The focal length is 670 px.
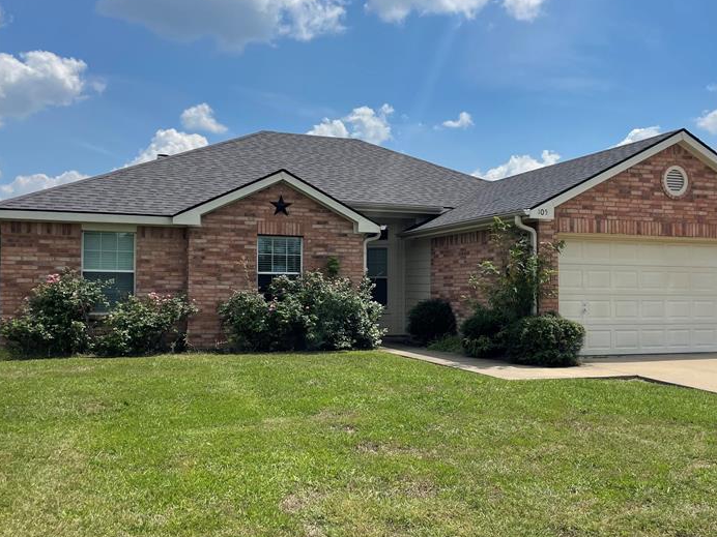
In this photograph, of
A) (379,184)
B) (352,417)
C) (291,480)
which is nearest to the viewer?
(291,480)

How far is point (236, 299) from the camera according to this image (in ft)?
47.2

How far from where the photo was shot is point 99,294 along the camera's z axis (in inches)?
558

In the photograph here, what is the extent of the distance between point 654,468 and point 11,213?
12958mm

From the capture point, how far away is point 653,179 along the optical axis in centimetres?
1400

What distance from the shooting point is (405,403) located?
818 centimetres

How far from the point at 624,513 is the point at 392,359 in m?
8.59

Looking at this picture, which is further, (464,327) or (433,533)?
(464,327)

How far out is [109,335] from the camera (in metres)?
13.7

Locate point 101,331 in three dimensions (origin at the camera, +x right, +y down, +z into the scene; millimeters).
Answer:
(-5189, 1294, 14189)

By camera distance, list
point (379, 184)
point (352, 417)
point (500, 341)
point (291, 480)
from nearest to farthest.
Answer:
point (291, 480), point (352, 417), point (500, 341), point (379, 184)

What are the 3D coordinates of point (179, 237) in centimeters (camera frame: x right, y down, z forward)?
(-382, -66, 1496)

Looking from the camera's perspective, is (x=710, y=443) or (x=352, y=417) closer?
(x=710, y=443)

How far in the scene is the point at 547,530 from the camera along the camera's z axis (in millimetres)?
4053

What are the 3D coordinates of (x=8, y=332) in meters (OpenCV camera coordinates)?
(-6.68, 1.25, 13.61)

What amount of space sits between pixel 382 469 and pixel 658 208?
36.2 feet

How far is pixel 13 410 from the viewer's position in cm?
807

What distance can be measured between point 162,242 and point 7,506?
414 inches

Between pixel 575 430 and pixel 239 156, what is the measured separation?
1435cm

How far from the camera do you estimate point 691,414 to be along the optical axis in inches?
290

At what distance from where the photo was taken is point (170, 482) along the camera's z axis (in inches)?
204

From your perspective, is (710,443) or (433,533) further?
(710,443)

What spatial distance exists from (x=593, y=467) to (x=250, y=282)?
10.5m
